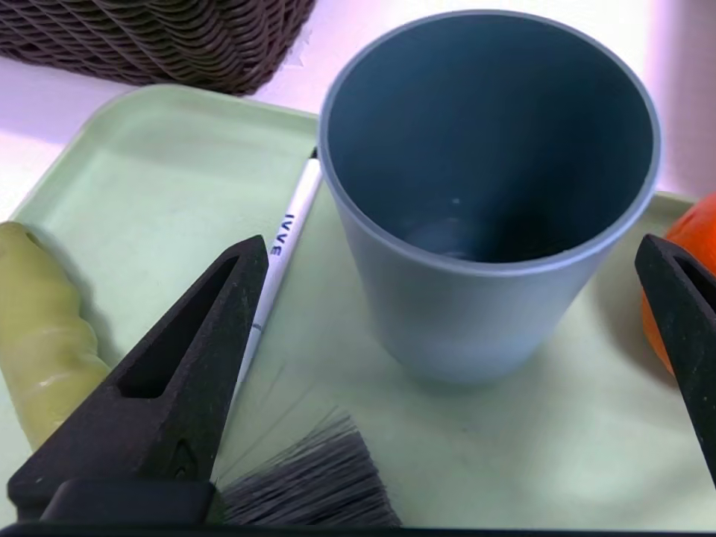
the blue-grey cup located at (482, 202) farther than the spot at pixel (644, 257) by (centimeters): 6.9
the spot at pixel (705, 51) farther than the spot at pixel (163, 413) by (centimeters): 17.1
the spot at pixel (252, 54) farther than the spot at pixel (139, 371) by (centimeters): 15.8
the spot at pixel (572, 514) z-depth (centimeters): 15.4
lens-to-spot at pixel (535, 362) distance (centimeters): 17.9
